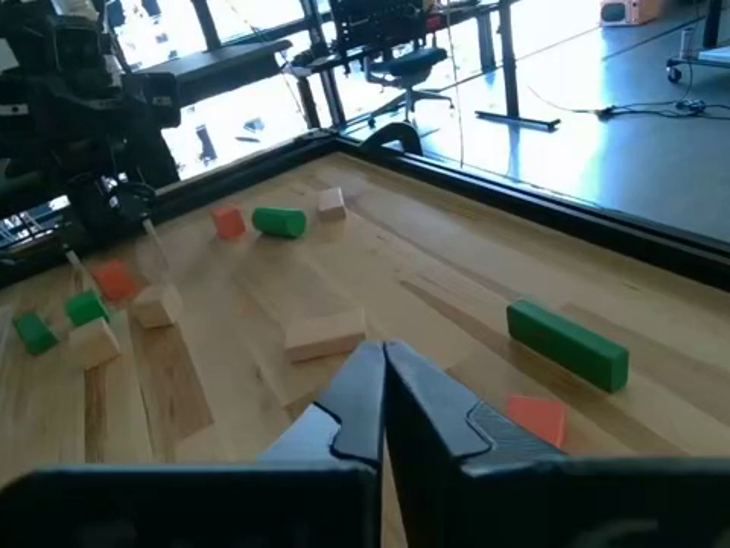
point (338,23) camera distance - 8ft
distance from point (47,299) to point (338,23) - 7ft
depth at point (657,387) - 1ft
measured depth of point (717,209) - 7ft
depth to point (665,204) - 7ft
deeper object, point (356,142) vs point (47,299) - point (356,142)
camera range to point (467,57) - 13ft
